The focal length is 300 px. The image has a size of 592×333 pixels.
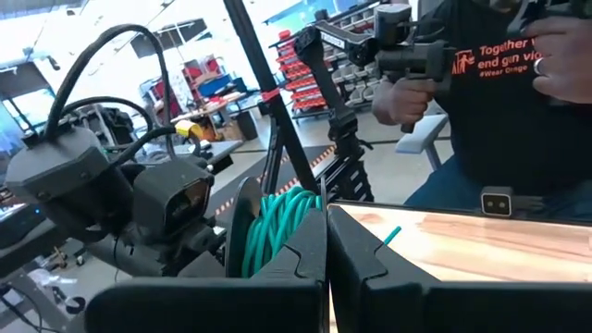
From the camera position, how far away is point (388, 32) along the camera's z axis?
465 millimetres

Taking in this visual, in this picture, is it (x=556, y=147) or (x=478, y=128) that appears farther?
(x=478, y=128)

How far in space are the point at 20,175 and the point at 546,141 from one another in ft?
2.797

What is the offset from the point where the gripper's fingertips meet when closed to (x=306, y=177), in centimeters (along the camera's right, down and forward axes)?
(1.1, 0.1, 68.0)

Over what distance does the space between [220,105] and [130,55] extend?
1.799 meters

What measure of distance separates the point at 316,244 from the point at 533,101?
74.9cm

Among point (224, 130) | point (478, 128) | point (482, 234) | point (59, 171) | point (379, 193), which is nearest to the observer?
point (59, 171)

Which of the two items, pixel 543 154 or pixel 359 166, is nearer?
pixel 543 154

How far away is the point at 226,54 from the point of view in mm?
4975

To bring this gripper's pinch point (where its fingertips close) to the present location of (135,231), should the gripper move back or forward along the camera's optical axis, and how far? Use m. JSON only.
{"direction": "forward", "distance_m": 0.127}

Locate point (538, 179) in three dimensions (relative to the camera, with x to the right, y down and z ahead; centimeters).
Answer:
(55.5, 2.4, 68.5)

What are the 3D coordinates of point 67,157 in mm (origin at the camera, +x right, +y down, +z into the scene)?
(-164, -8, 211)

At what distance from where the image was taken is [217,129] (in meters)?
4.313

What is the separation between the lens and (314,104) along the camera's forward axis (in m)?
3.803

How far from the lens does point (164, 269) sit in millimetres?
222

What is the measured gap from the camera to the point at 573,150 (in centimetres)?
62.9

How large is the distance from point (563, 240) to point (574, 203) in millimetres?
266

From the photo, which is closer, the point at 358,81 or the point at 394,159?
the point at 394,159

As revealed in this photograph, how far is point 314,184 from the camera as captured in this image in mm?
804

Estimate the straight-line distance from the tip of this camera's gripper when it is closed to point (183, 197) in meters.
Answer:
0.149

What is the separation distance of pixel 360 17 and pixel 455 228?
3.118 meters

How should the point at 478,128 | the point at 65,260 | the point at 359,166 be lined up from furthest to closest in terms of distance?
the point at 65,260 > the point at 359,166 > the point at 478,128

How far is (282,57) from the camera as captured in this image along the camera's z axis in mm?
3760

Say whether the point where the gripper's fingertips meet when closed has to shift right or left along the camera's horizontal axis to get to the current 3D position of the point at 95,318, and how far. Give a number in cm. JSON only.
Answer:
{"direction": "left", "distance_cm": 3.4}

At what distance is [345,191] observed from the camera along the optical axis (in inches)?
34.75

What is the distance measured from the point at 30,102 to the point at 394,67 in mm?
5532

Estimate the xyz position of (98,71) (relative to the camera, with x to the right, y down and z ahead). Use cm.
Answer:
(-300.3, -146.9, 445.7)
